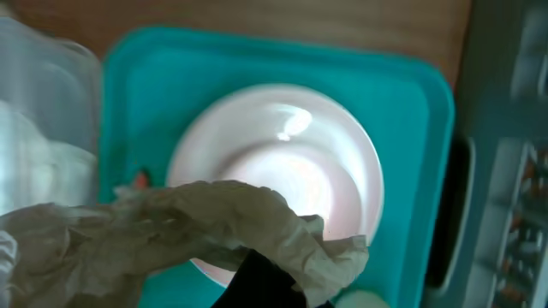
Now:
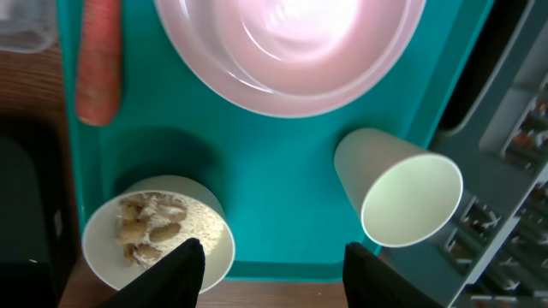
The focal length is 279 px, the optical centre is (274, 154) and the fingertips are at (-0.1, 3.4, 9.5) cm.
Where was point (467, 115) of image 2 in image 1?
[448, 275]
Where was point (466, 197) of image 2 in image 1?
out of view
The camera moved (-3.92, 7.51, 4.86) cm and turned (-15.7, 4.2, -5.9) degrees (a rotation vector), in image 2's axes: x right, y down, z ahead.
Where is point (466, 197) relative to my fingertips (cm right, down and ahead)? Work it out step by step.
Match in image 1: out of view, so can't triangulate
Depth by eye: about 22.7 cm
Right of the camera: about 15.8 cm
Down from the camera: about 3.5 cm
From the fingertips = (right, down, depth) - fingertips = (15.8, 3.5, 22.7) - (-0.1, 3.4, 9.5) = (15.9, 0.1, 13.2) cm
Between the fingers? no
